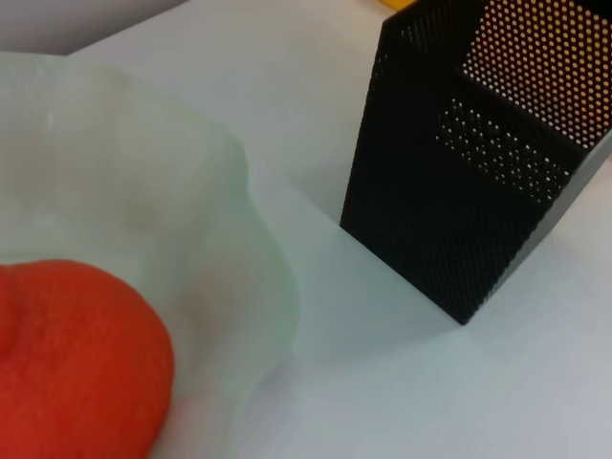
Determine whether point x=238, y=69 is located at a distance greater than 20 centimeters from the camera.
yep
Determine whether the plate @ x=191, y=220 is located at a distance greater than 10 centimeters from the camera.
yep
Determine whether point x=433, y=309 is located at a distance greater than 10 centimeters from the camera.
yep
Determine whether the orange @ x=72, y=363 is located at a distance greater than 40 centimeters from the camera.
nope
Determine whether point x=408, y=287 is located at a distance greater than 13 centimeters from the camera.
yep
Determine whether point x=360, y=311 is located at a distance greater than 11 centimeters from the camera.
yep
